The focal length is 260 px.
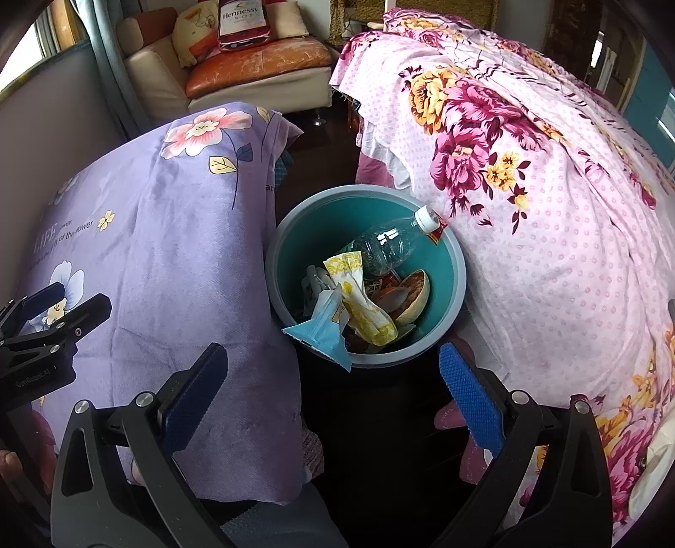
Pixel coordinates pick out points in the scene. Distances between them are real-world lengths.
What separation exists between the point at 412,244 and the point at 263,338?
220 millimetres

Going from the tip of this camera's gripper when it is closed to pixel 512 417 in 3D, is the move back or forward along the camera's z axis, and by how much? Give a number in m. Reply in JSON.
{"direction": "back", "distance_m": 0.074}

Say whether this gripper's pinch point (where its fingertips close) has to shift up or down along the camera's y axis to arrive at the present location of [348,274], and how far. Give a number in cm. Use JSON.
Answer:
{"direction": "up", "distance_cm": 3.4}

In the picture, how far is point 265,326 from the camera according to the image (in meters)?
0.220

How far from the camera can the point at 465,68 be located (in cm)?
32.7

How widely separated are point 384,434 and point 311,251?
0.497 meters

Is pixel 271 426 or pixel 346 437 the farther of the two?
pixel 346 437

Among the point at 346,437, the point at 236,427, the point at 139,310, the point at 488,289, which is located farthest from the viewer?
the point at 346,437

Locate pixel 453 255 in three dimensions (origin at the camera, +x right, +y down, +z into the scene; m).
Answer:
(0.148, -0.021, 0.296)

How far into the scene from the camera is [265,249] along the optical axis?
307 mm

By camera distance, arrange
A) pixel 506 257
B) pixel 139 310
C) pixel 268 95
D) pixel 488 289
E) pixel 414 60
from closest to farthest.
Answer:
pixel 139 310
pixel 506 257
pixel 488 289
pixel 414 60
pixel 268 95

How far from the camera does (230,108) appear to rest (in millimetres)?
386

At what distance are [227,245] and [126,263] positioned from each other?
0.472 ft

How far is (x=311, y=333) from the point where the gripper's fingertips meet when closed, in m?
0.084

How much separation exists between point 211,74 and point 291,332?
3.783 feet

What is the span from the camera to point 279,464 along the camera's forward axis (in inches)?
6.25

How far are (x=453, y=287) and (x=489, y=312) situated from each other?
3.24 inches

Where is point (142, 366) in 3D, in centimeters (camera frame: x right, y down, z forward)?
(-17.8, 8.8, 18.2)

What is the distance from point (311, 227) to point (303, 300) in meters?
0.105

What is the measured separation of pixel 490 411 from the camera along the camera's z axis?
61mm

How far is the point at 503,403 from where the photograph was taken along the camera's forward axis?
61 mm

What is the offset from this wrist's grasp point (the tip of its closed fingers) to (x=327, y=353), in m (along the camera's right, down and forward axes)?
(-0.006, 0.029, 0.071)

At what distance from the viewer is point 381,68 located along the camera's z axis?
401 millimetres

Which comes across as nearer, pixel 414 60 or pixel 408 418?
pixel 414 60

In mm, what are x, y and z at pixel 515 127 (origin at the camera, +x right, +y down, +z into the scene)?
(234, -186, 233)

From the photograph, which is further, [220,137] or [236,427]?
[220,137]

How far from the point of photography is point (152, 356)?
0.187 metres
